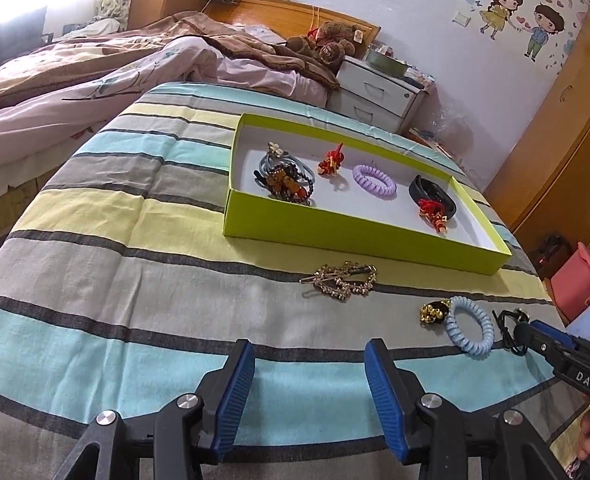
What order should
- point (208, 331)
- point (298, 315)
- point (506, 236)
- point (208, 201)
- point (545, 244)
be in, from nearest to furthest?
point (208, 331) < point (298, 315) < point (208, 201) < point (506, 236) < point (545, 244)

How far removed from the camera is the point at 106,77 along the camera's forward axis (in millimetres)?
469

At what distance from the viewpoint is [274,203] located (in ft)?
0.548

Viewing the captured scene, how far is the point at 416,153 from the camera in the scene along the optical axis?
46.4 centimetres

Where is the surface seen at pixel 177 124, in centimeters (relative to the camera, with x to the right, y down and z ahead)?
(-12.9, -13.0, 28.0)

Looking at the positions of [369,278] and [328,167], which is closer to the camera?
[369,278]

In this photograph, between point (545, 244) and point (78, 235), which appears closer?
point (78, 235)

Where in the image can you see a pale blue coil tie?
[471,326]

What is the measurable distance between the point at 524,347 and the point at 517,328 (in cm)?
2.4

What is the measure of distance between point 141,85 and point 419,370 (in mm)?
720

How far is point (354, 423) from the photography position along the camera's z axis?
0.115 meters

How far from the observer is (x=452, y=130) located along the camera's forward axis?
4.808 feet

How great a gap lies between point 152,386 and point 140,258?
0.247 feet

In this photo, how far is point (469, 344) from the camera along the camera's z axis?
0.548 feet

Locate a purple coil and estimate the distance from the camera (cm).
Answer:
(374, 182), 30.8 cm

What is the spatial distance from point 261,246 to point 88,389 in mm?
132

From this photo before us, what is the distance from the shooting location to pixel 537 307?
0.251 meters

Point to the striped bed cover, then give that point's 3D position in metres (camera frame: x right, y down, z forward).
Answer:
[129, 272], at (-0.092, 0.015, 0.139)

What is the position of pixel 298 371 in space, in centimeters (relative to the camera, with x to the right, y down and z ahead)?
(0.1, 6.4, 13.0)

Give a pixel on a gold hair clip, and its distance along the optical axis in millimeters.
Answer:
(341, 282), 183 millimeters

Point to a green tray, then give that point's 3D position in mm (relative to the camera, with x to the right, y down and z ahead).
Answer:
(353, 237), at (40, -2, 193)

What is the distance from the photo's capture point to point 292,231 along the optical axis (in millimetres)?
185
